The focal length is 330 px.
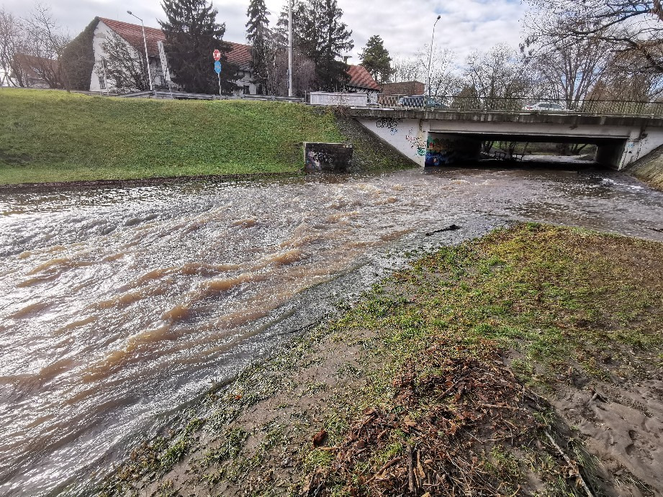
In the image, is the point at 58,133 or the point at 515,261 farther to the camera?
the point at 58,133

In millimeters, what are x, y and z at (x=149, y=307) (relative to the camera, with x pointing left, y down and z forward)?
(3128, 1014, 5605)

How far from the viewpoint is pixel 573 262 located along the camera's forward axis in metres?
6.48

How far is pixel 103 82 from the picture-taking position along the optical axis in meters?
41.1

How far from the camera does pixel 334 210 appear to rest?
1224 cm

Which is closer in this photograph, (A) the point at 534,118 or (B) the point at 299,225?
(B) the point at 299,225

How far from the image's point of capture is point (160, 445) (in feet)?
10.2

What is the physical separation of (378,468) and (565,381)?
2306 mm

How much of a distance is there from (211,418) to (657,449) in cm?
391

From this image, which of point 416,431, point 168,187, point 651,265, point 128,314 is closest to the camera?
point 416,431

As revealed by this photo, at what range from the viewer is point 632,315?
182 inches

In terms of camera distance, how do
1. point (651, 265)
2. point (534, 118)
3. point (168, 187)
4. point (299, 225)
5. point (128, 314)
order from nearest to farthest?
point (128, 314), point (651, 265), point (299, 225), point (168, 187), point (534, 118)

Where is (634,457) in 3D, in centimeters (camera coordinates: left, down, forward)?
(-234, 162, 253)

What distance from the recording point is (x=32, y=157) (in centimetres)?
1666

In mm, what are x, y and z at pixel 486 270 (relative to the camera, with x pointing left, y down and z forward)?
(-3095, 430, 6496)

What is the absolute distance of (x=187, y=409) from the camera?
140 inches

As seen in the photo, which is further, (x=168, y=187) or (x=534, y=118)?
(x=534, y=118)

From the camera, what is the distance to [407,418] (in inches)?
112

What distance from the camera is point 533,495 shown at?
224 cm

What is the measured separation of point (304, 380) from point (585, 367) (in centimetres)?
313

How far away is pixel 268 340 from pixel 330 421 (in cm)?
191

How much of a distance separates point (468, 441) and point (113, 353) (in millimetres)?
4485

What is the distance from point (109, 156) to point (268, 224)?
13.5 m
